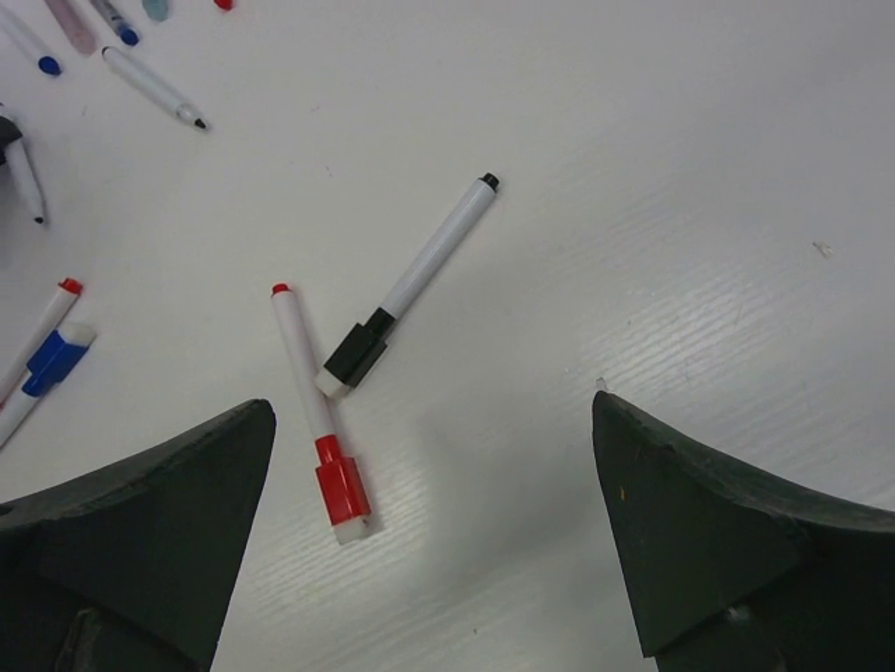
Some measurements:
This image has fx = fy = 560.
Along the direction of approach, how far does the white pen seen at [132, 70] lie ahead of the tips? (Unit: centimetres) 21.8 centimetres
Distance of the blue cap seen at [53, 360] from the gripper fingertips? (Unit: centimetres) 21.3 centimetres
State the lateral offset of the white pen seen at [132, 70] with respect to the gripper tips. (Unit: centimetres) Left by 16.4 centimetres
